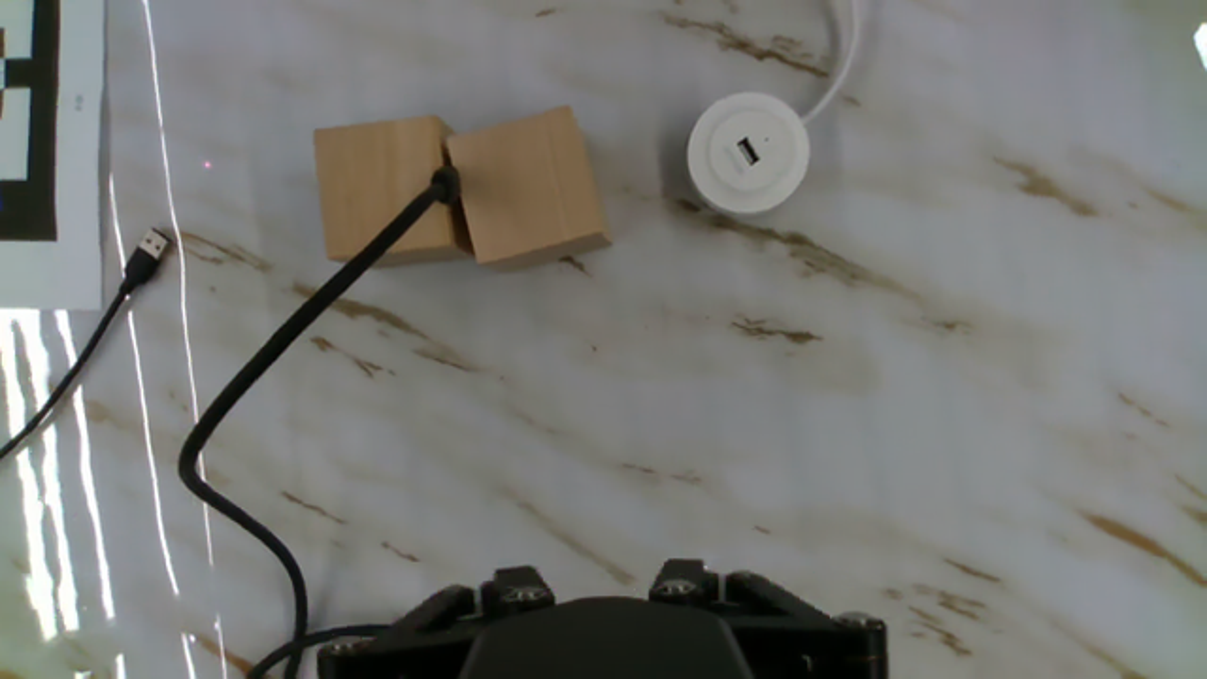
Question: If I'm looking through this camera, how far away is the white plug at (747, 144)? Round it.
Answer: 0.42 meters from the camera.

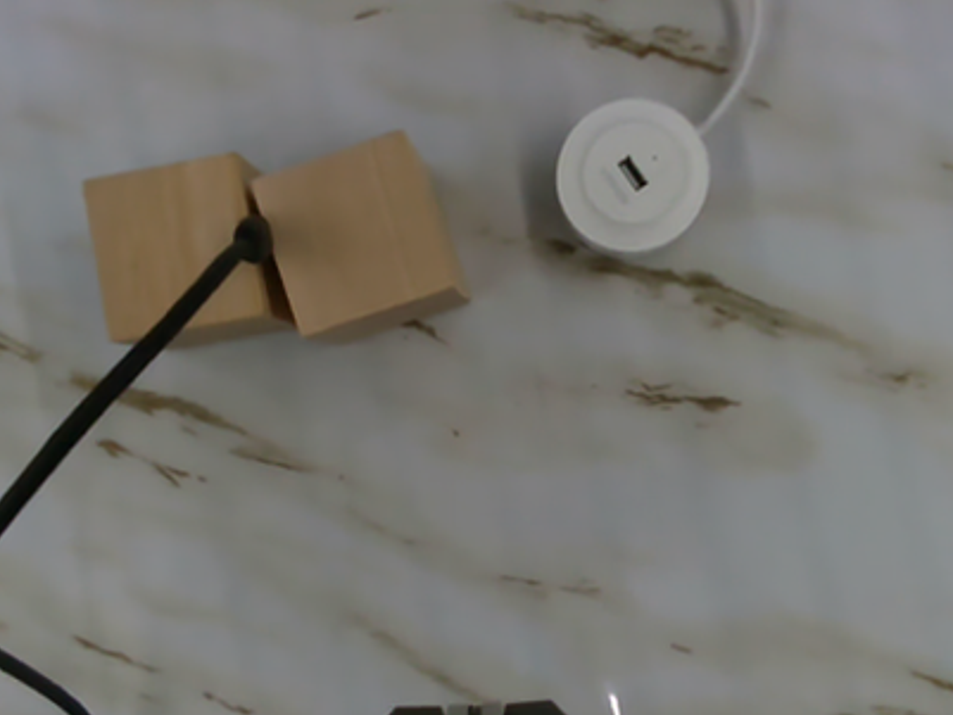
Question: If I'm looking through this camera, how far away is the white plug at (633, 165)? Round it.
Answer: 0.42 meters from the camera.

